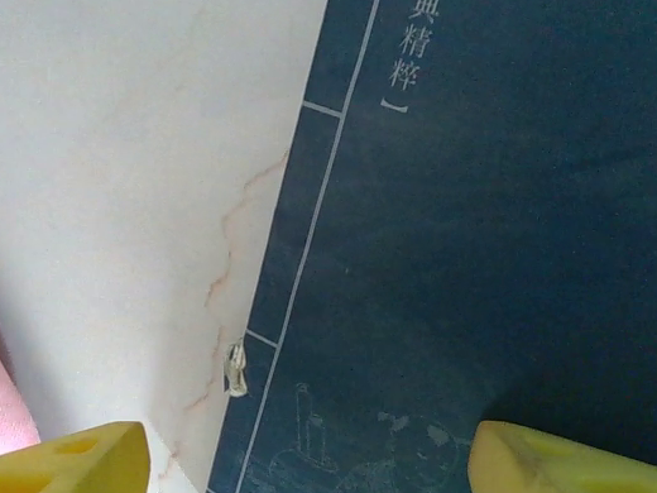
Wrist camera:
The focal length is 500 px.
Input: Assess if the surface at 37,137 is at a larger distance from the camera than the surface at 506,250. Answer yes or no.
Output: yes
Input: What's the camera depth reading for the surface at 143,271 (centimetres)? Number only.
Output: 12.6
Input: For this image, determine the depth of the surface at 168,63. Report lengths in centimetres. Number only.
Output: 11.0
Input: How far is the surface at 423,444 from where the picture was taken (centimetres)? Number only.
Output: 9.7
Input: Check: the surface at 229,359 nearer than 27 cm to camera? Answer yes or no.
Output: yes
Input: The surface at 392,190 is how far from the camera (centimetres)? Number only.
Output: 8.9
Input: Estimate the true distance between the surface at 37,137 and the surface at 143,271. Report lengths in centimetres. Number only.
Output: 4.7
